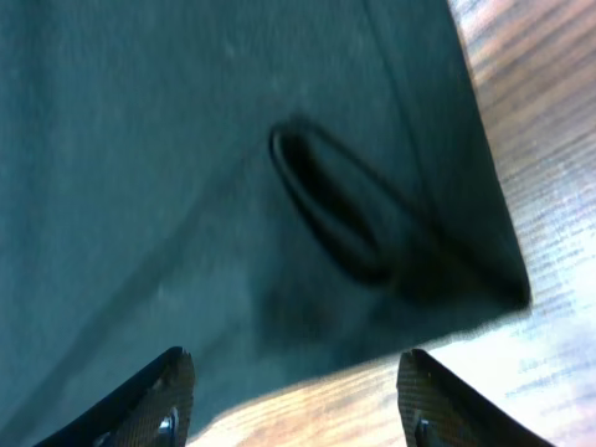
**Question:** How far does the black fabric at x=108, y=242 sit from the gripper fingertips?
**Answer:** Distance is 99 millimeters.

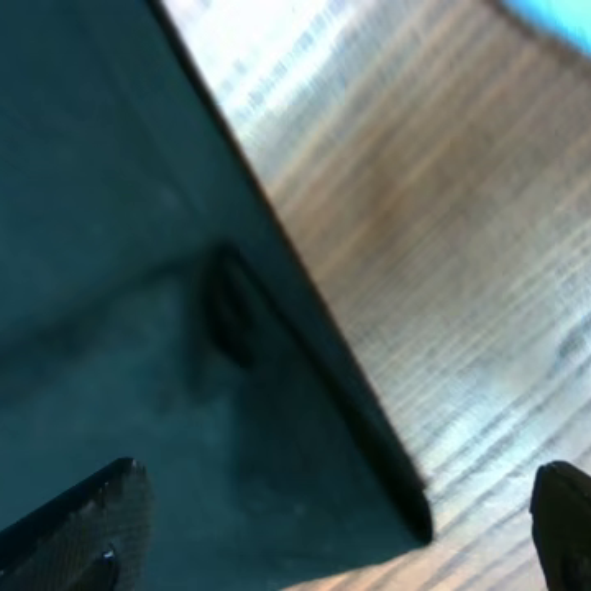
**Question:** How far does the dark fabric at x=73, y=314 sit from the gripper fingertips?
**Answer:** Distance is 102 millimeters.

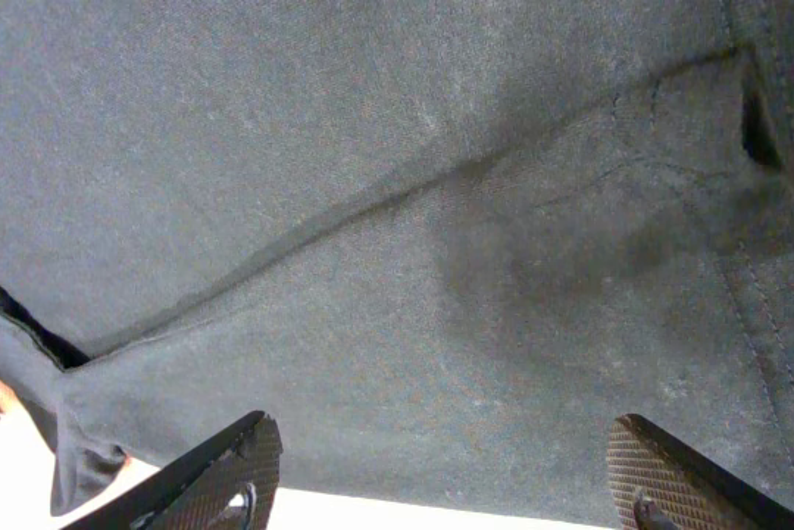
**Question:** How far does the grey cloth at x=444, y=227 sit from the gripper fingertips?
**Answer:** Distance is 59 millimeters.

